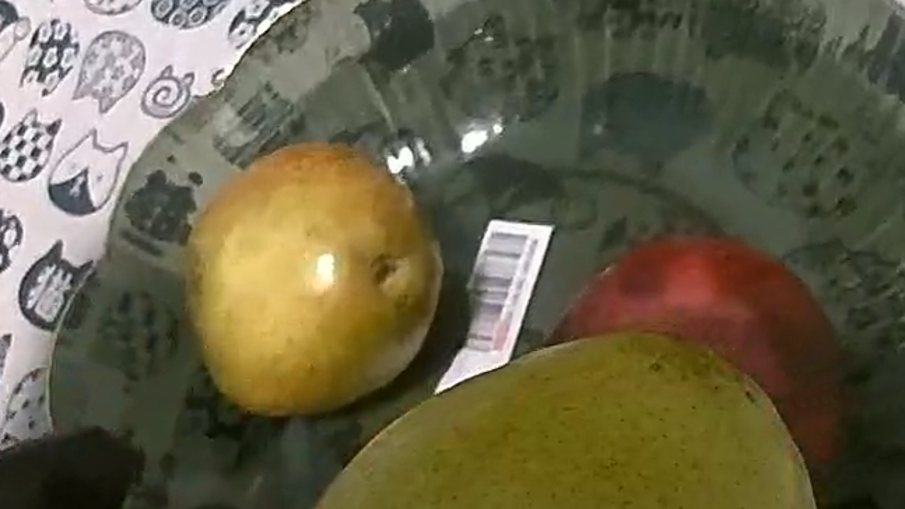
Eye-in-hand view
Operator: If the camera pans left, will the yellow pear drift toward the middle of the frame? Format: JSON
Robot: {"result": "yes"}
Operator: If this picture were projected onto a translucent screen, which side would the yellow pear be on for someone watching from behind it: right or left? Format: JSON
Robot: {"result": "right"}
Operator: To slide the dark green patterned plate at (655, 16) toward the centre of the photo, which side of it should you push on, left or right? Format: JSON
Robot: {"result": "right"}
